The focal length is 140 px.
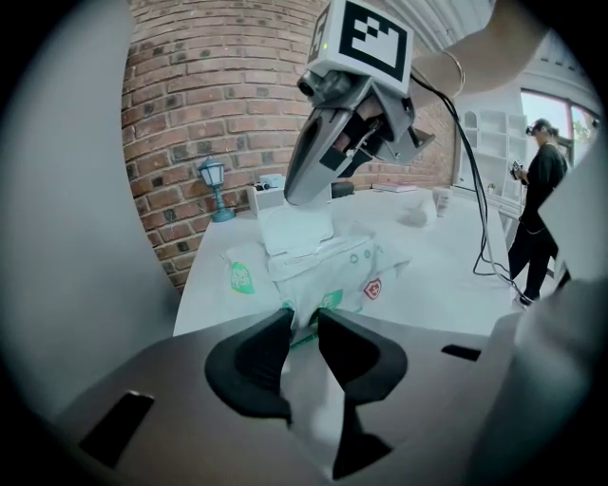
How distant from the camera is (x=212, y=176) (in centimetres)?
32.9

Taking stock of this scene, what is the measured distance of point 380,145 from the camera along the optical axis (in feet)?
0.39

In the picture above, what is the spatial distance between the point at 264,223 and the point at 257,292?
7.5 centimetres

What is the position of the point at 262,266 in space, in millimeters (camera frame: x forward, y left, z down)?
(136, 40, 24)

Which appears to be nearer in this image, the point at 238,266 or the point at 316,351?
the point at 316,351

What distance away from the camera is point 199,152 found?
334 millimetres

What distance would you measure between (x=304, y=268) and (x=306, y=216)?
0.216 ft

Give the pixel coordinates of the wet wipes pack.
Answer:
(318, 257)

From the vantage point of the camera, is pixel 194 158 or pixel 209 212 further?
pixel 209 212

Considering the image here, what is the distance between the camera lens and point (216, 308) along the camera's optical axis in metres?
0.13

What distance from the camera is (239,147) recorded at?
1.268 feet

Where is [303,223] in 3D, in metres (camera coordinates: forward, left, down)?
(0.164, 0.000, -0.021)

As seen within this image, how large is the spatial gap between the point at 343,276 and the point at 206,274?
0.18 metres

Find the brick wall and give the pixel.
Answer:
(191, 105)

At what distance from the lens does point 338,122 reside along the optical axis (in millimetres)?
89

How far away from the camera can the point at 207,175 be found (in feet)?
1.06

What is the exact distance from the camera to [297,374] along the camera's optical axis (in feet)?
0.26

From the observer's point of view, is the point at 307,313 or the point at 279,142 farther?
the point at 279,142

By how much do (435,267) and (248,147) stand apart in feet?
1.81
